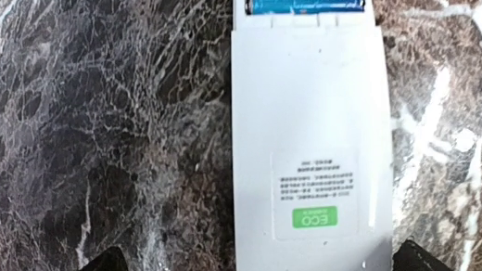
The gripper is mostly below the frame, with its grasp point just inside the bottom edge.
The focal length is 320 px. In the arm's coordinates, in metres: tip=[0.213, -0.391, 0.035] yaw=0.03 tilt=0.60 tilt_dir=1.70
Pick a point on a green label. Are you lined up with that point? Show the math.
Green label: pixel (306, 217)
Going straight down, the gripper lands at: (263, 261)
Gap right in the image ≈ 0.014 m
Gap up in the image ≈ 0.016 m
Image right, in the arm's axes = (cos(yaw), sin(yaw)) = (cos(0.03), sin(0.03)) = (1.000, 0.030)
Image up, in the arm's axes = (-sin(yaw), cos(yaw)) = (-0.030, 1.000)
Move = gap right * image right + gap up * image up = 0.014 * (1.000, 0.030) + 0.016 * (-0.030, 1.000) = (0.014, 0.016) m
Goal = tip + move = (0.213, -0.391) + (0.014, 0.016) = (0.227, -0.375) m
Distance to move = sqrt(0.014^2 + 0.016^2) = 0.021 m
Lined up (within 0.02 m)? 0.021 >= 0.02, so no
